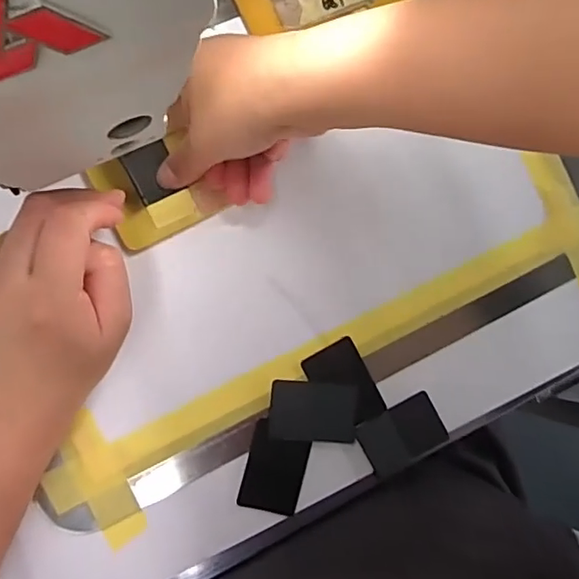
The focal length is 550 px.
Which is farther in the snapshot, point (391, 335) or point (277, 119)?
point (391, 335)

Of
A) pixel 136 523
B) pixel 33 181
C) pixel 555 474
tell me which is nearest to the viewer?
pixel 33 181

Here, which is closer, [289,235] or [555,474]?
[289,235]

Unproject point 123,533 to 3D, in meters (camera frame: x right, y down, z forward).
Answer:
(-0.095, 0.139, 0.311)

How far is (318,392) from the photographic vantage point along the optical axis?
1.083 feet

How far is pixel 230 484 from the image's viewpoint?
1.074ft

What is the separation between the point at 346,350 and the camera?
335 millimetres

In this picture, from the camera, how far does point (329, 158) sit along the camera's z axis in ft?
1.11

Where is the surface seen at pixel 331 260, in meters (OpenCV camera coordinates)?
(0.026, -0.018, 0.332)

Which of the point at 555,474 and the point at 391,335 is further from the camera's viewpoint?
the point at 555,474

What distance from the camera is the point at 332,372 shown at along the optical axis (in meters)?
0.33

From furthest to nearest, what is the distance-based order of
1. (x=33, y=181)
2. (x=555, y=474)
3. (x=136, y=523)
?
(x=555, y=474) > (x=136, y=523) > (x=33, y=181)

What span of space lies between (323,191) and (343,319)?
0.261ft

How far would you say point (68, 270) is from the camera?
0.23m

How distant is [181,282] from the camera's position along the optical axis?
0.32 metres

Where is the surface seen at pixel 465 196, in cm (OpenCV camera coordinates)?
(11.6, -6.2, 35.9)

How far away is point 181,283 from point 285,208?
77 mm

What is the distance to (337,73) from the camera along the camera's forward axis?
0.694 ft

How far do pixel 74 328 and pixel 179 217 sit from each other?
103 mm

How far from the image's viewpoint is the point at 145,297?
0.32 metres

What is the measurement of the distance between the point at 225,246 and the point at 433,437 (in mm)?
173

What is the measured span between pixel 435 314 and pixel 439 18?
0.637 ft

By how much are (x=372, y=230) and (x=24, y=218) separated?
0.20 meters
